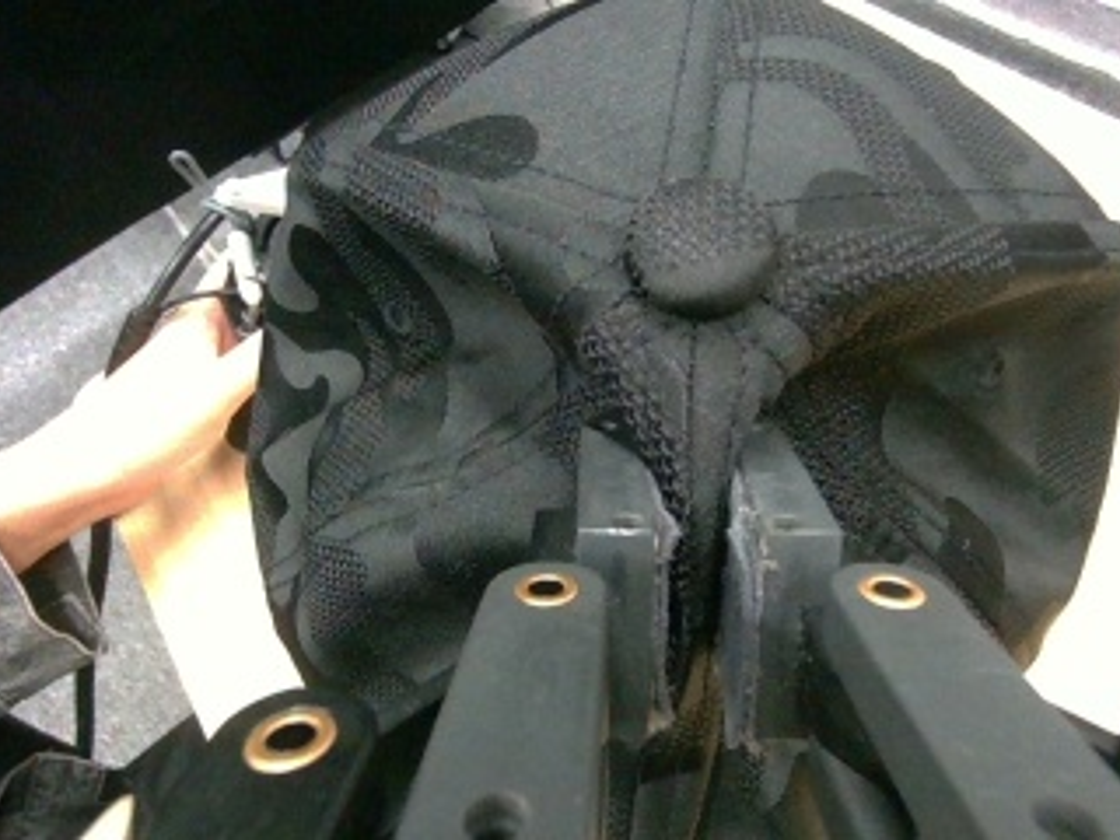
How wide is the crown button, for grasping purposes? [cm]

1.8 cm

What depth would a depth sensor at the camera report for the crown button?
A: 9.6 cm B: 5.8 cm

A

